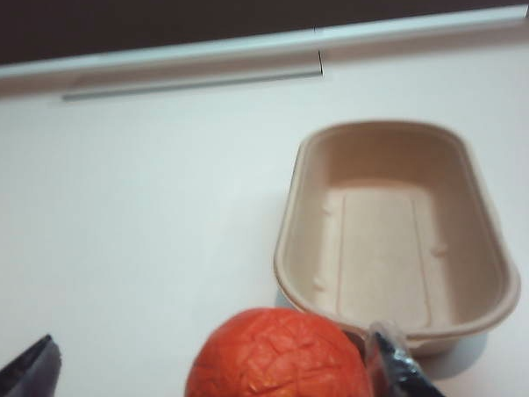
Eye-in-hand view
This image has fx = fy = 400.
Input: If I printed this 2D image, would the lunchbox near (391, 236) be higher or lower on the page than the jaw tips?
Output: higher
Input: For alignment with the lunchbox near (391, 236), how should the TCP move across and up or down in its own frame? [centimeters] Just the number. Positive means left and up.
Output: -10.0, -9.1
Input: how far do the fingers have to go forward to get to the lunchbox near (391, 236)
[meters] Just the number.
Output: 0.154
